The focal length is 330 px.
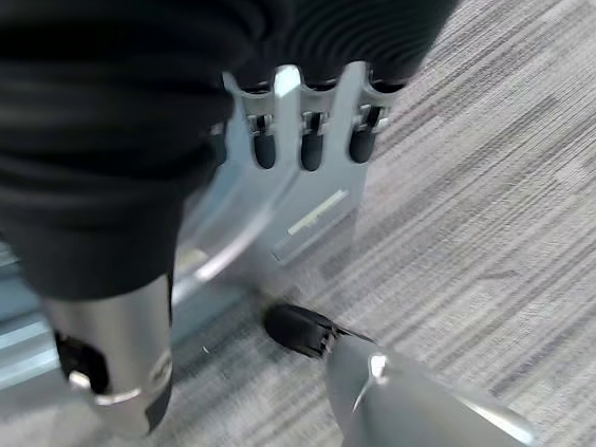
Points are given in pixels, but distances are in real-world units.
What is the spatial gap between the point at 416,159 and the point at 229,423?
53.2cm

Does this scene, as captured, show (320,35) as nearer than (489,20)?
Yes

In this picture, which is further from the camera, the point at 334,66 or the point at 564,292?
the point at 564,292

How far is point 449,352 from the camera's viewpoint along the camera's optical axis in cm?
51.5

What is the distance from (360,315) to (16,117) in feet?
1.77

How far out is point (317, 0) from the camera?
64 mm

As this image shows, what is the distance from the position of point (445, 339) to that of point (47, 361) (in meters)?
0.51

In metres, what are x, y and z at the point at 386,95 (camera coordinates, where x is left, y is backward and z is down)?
(-0.032, -0.127, -0.046)

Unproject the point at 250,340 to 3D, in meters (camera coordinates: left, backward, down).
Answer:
(0.077, -0.534, 0.192)

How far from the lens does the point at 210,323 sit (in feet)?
1.65

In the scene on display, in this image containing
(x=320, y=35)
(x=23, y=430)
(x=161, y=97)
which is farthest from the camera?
(x=23, y=430)

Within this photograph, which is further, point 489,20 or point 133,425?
point 489,20

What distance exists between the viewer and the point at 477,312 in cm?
52.8

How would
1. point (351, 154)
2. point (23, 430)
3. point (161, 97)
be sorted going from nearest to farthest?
point (161, 97) → point (351, 154) → point (23, 430)

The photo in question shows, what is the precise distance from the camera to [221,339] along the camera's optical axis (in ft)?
1.75

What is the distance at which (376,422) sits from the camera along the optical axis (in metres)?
0.18

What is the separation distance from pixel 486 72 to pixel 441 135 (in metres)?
0.14

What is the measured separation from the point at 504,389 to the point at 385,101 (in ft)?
1.80

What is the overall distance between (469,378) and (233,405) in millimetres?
366

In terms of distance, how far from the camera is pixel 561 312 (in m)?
0.53

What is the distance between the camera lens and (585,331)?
20.42 inches

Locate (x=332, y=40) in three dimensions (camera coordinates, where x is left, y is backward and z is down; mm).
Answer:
(-7, -76, -40)

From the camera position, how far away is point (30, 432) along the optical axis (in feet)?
1.67
